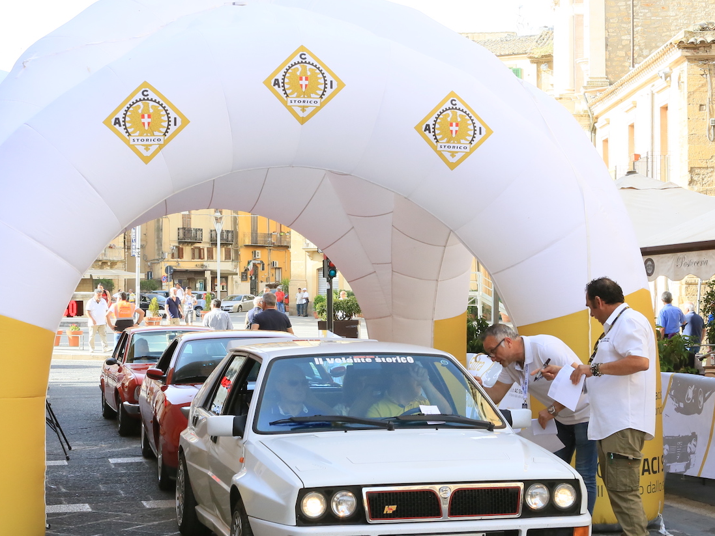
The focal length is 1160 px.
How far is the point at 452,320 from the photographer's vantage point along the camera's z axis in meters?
13.0

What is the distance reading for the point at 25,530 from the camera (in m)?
7.36

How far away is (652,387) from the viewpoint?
7701 mm

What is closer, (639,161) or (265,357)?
(265,357)

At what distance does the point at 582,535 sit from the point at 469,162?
10.6 feet

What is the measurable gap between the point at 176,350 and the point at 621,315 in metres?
5.97

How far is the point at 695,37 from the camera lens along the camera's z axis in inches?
1143

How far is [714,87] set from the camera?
30.0m

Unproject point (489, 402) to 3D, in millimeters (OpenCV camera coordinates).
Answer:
(785, 800, 6941)

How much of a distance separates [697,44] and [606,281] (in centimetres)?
2402

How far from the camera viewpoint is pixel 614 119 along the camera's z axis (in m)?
39.2

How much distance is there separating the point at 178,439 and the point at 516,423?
156 inches

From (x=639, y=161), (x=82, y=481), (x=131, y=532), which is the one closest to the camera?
(x=131, y=532)

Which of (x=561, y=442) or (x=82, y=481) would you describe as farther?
(x=82, y=481)

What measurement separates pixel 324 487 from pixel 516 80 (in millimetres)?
4416

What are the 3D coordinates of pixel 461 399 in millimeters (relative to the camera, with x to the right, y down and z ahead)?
(614, 780, 6894)

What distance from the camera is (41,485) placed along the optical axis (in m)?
7.50

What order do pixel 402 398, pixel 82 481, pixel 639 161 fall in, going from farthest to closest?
1. pixel 639 161
2. pixel 82 481
3. pixel 402 398

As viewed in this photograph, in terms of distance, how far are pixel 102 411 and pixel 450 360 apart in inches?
424

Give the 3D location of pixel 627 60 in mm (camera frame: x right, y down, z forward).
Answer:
(9445, -7265, 40455)

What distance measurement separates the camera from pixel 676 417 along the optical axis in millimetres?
10662

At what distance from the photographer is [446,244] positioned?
40.6 ft
